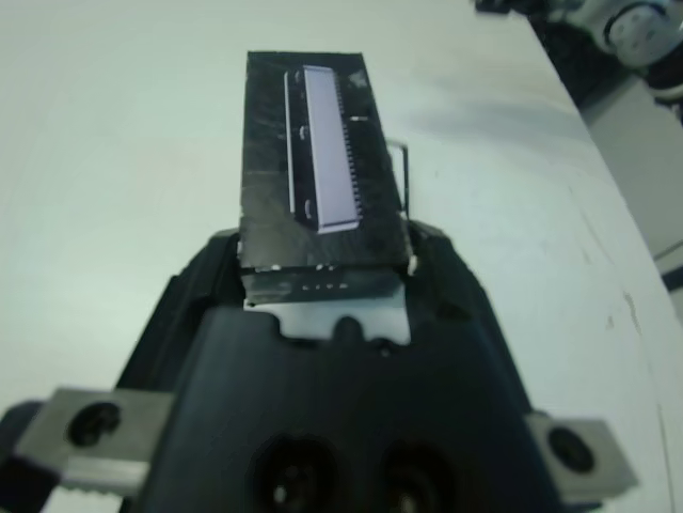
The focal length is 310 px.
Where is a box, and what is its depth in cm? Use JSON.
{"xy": [323, 230], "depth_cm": 9.3}
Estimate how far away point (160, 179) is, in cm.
18.7
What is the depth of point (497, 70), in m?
0.38
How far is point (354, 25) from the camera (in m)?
0.38
